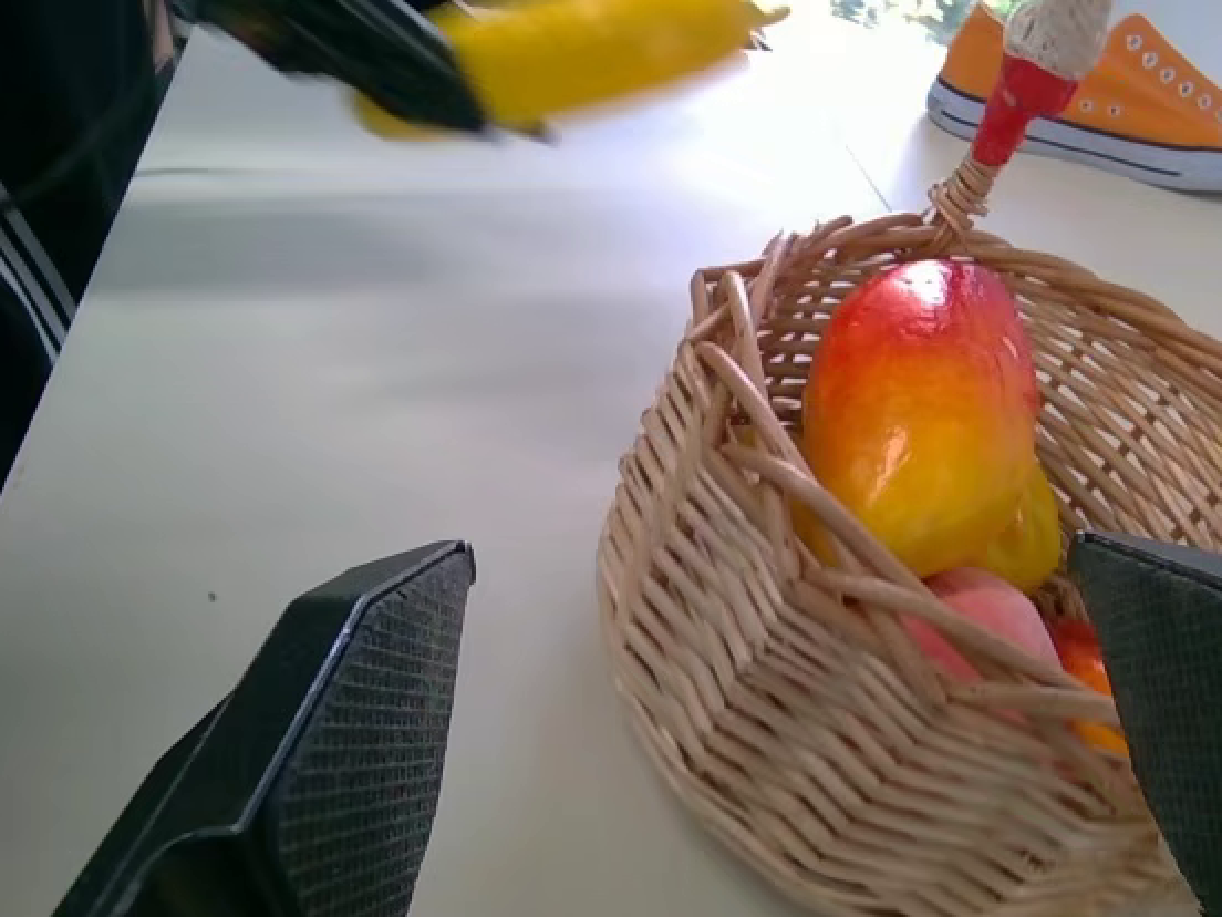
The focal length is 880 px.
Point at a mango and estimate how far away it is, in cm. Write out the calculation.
Location: (926, 408)
Edges: (801, 420), (1034, 414)
Size in the image = √((1034 − 801)² + (420 − 414)²) = 233 px
Actual size ≈ 5.7 cm
Distance = focal length × actual size ÷ size in the image = 880 × 5.7 ÷ 233 = 21.5 cm
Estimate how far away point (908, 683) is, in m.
0.16
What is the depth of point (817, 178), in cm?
55.2
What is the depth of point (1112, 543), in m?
0.10
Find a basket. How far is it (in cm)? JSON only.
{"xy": [884, 774], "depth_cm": 17.2}
